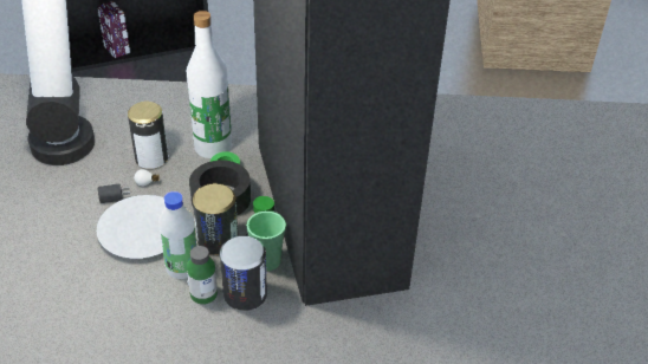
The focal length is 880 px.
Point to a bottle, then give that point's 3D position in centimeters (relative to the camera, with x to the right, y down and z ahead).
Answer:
[208, 92], at (-21.4, -16.6, 163.3)

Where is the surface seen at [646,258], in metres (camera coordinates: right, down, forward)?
(0.552, 0.132, 1.568)

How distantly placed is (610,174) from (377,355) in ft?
2.08

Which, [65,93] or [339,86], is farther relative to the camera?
[65,93]

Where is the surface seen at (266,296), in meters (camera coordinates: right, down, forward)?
(-0.096, 0.191, 1.471)

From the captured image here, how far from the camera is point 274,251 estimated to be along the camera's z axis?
148.6 centimetres

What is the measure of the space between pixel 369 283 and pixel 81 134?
675 mm

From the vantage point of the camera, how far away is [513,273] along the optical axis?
5.031 feet

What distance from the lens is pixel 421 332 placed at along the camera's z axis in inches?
56.40

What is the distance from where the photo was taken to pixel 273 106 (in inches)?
58.33

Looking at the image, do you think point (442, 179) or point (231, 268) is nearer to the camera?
point (231, 268)

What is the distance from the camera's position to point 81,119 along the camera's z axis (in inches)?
69.58

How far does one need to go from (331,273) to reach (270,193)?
29.6 centimetres

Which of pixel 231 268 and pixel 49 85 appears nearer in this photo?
pixel 231 268

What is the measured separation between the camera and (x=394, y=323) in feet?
4.74

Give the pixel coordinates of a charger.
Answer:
(111, 193)

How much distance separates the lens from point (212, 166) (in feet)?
5.42

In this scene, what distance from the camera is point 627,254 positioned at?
1573 millimetres

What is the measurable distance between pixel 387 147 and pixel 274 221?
0.32m

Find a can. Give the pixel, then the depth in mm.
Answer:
(244, 273), 1388 mm
